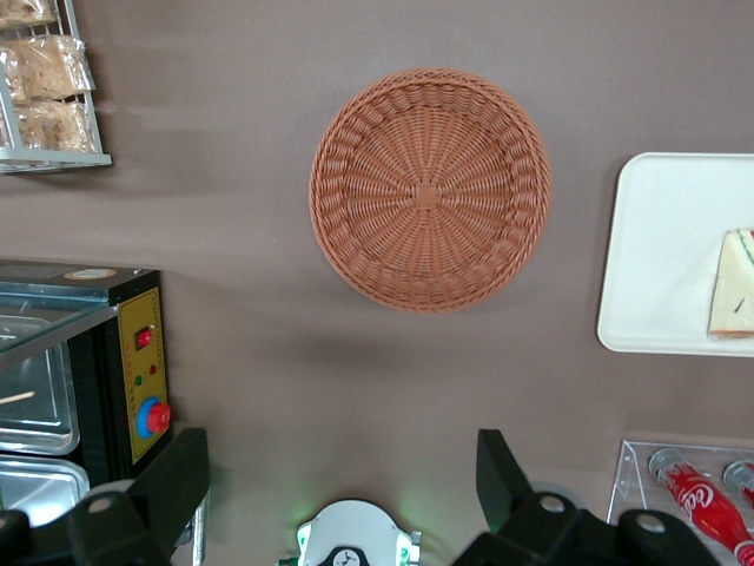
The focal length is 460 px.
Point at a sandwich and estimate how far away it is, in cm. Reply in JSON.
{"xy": [733, 285], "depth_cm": 60.3}
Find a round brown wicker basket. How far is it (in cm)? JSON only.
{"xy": [431, 189], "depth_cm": 59.3}
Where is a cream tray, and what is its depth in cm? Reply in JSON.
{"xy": [661, 248], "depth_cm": 60.2}
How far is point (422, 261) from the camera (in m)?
0.62
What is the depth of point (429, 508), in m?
0.73
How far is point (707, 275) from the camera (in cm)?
60.6
